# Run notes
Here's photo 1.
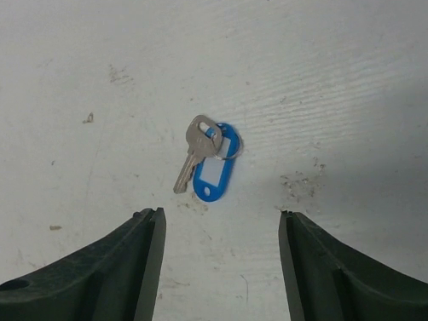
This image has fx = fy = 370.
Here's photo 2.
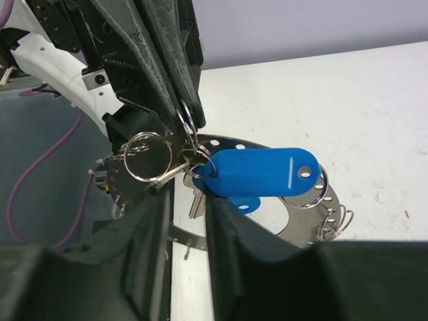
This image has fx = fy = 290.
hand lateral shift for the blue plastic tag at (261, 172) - right by 3 centimeters
